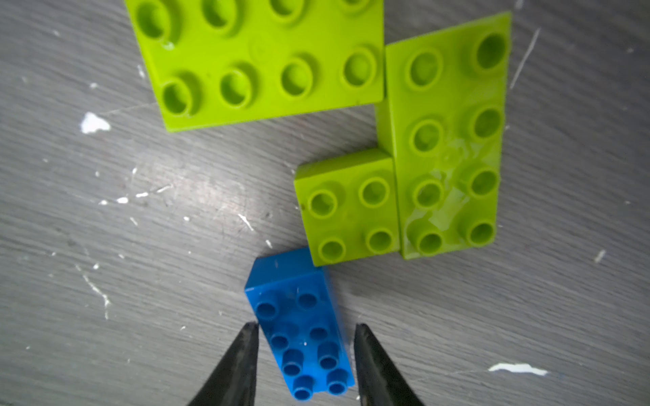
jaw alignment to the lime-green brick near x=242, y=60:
left by 0.024 m, up by 0.093 m
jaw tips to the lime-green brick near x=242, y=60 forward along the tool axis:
0.005 m
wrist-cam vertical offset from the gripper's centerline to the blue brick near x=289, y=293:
up by 0.021 m
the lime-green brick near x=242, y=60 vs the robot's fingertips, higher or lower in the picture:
higher
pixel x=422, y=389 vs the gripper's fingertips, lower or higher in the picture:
lower
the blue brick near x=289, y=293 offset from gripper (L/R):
left by 0.015 m
